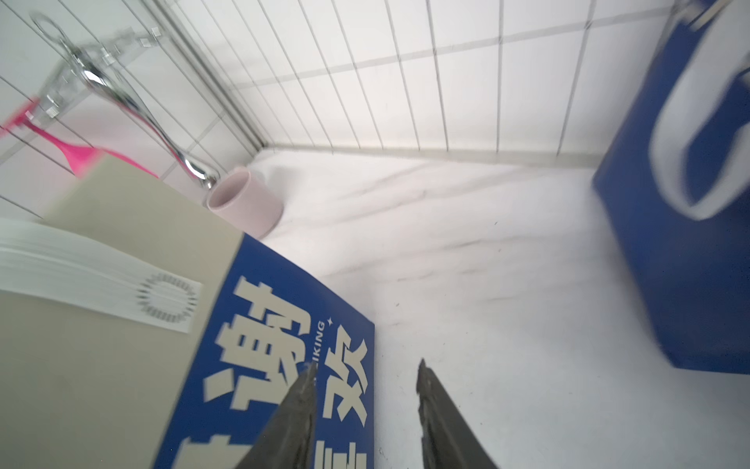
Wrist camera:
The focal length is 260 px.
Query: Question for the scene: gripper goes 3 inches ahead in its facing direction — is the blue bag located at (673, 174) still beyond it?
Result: yes
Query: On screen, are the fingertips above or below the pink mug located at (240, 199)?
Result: below
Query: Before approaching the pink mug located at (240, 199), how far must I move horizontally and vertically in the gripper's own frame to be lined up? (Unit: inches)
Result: left by 8.0 / down by 2.1
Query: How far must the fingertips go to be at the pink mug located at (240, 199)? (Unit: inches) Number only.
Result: 15.6
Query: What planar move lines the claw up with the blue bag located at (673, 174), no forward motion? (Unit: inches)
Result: right by 8.0 / up by 1.7
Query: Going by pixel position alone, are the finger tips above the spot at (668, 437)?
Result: yes
